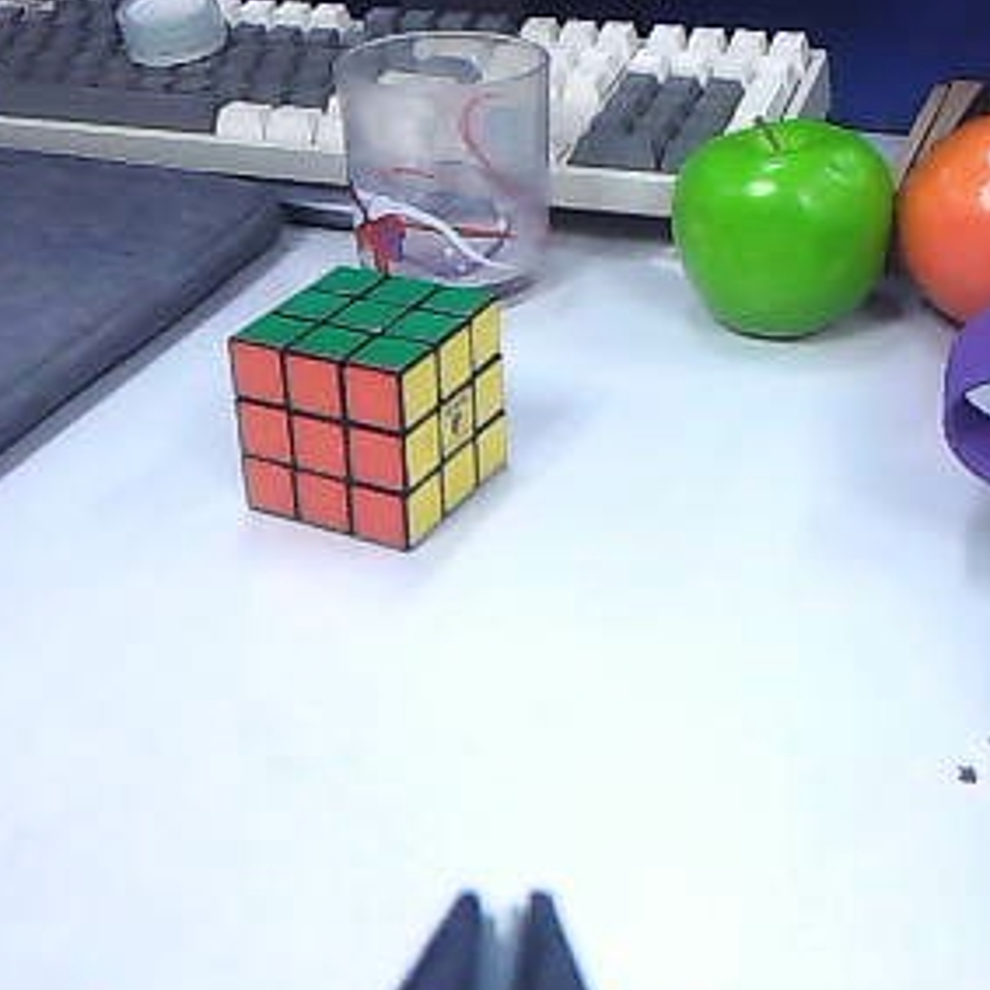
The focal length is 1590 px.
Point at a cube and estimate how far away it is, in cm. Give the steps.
Position in the image: (369, 379)
Edge pixels: (236, 407), (505, 407)
Size in pixels = 505 − 236 = 269 px
Actual size ≈ 7.9 cm
Distance = focal length × actual size ÷ size in pixels = 1590 × 7.9 ÷ 269 = 46.7 cm
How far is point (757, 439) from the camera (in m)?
0.512
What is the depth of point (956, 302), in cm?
55.4
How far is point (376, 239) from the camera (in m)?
0.587
